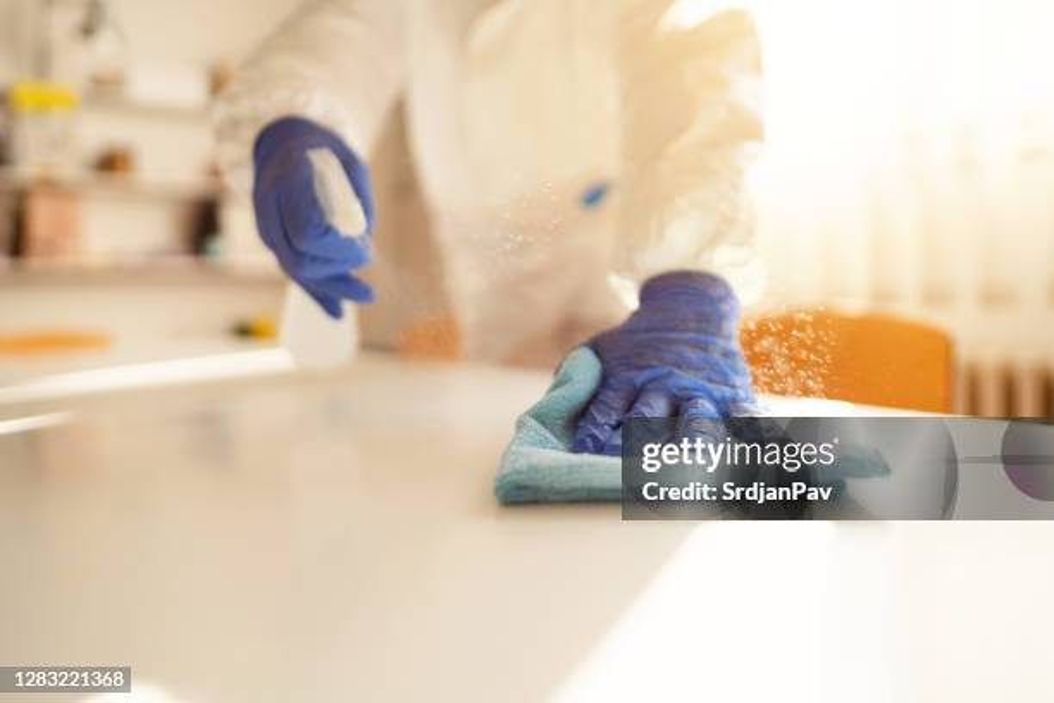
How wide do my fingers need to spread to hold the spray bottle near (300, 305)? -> 6.8 centimetres
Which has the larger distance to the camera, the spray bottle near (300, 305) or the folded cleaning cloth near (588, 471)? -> The spray bottle
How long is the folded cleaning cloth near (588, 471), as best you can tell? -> 23.7 centimetres
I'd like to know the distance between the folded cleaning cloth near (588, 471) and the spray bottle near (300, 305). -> 53.0 centimetres
